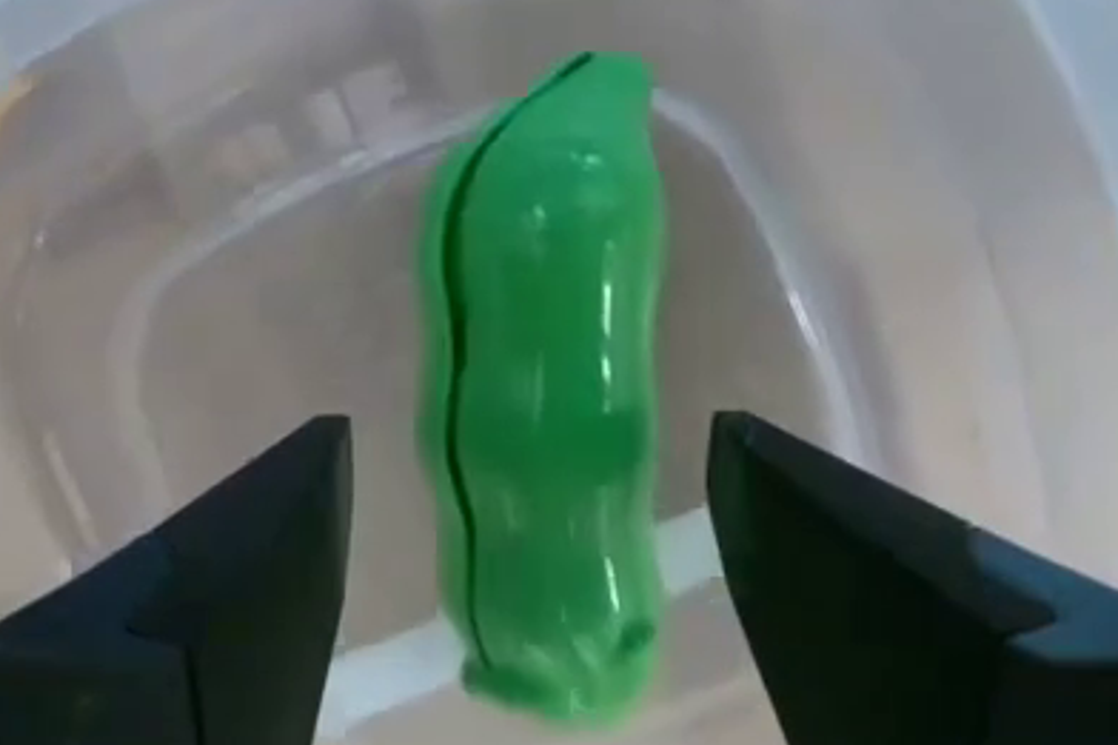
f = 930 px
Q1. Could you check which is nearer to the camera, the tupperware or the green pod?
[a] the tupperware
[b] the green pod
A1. b

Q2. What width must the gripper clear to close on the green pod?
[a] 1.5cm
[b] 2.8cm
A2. b

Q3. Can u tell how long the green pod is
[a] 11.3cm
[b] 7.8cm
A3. b

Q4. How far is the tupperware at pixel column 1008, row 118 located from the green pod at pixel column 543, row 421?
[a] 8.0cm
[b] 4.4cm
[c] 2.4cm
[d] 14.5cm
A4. a

